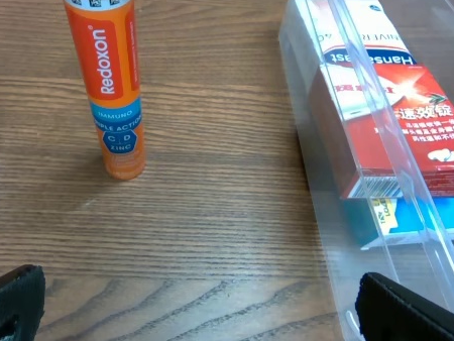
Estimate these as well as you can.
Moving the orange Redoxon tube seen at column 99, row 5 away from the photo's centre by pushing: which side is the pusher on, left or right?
Right.
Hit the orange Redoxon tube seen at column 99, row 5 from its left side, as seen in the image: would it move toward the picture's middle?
Yes.
